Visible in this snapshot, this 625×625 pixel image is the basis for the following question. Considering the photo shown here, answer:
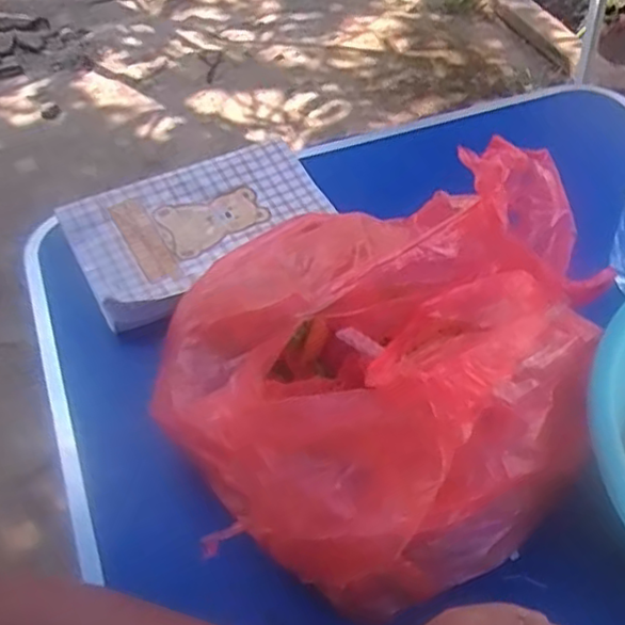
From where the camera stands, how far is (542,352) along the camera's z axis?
0.362 meters

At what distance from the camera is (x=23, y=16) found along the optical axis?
2212 mm

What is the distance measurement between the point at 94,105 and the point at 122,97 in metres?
0.077

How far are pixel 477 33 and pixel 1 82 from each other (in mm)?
1353

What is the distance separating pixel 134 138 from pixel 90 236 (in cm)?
141.9

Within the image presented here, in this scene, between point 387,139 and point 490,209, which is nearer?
point 490,209

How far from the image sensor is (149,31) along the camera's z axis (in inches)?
88.22

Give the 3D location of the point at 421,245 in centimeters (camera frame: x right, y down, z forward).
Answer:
(6.6, -3.9, 40.6)

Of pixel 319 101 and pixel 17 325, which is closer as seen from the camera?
pixel 17 325

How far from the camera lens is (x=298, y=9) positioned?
2.221 m

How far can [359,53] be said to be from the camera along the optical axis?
2067 mm

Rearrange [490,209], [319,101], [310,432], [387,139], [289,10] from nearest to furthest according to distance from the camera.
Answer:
[310,432] → [490,209] → [387,139] → [319,101] → [289,10]

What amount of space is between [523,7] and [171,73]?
1035 millimetres

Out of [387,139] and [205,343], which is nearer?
[205,343]

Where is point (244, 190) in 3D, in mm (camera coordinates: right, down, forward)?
(-56, -103, 610)

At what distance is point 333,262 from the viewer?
17.76 inches

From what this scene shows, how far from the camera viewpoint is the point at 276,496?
1.099 feet

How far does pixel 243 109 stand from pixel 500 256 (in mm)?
1648

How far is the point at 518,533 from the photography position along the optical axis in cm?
36.2

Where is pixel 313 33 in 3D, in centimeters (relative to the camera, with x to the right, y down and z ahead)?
(1.2, -84.9, 219.0)

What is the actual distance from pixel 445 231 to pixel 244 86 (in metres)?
1.816

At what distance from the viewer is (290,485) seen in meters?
0.331

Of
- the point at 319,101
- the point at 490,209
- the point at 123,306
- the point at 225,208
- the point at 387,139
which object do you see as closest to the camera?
the point at 490,209
